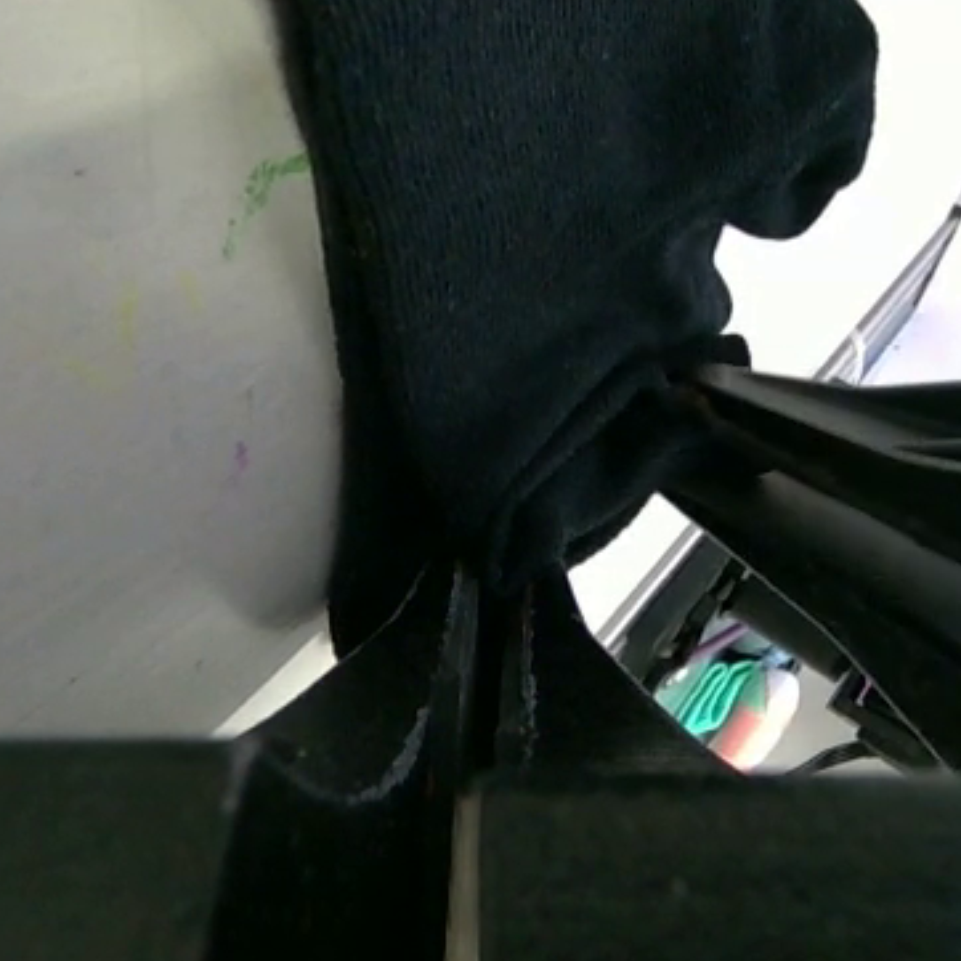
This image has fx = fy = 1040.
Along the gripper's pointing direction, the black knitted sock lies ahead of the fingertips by 17mm.
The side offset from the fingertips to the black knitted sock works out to 9mm to the right.
